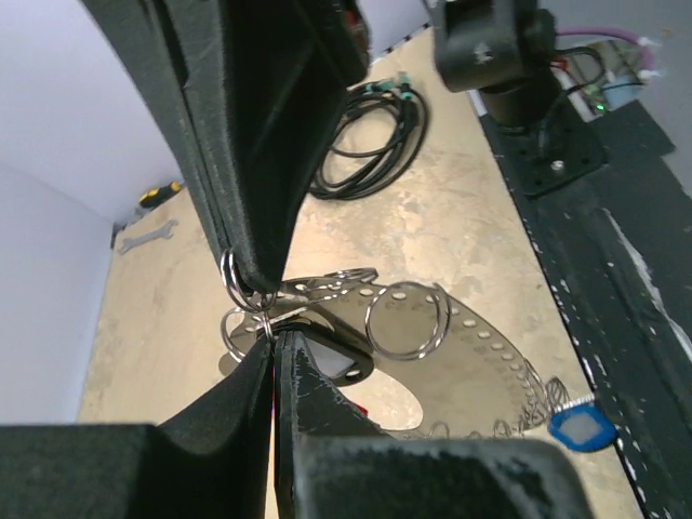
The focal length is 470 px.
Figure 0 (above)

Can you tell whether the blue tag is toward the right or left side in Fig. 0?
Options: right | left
right
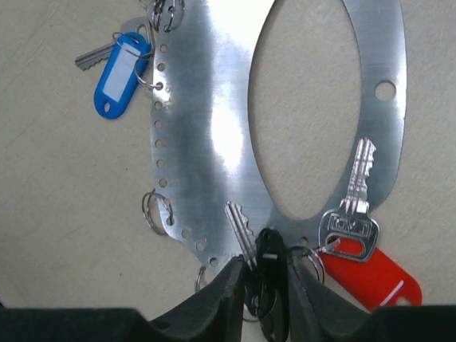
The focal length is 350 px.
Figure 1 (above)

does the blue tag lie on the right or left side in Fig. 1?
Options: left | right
left
